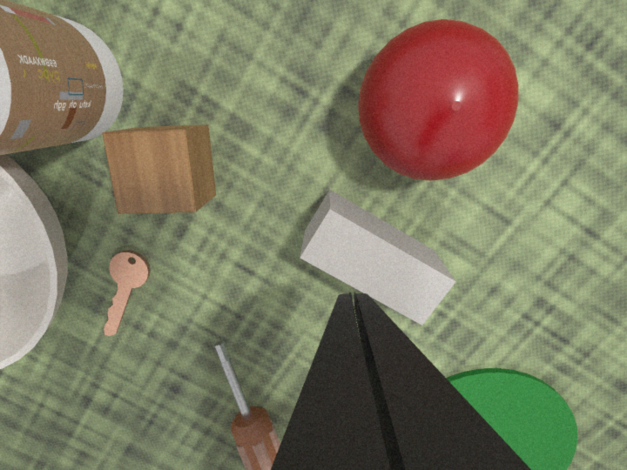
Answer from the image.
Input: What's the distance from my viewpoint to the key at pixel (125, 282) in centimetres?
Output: 21.1 cm
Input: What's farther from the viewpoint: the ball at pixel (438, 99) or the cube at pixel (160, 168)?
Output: the cube
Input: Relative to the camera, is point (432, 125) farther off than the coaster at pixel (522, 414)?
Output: nope
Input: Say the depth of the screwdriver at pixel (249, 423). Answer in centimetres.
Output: 21.9 cm
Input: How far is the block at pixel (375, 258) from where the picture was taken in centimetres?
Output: 16.5 cm
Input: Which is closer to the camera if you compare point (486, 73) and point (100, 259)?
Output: point (486, 73)
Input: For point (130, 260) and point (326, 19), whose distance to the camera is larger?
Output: point (130, 260)
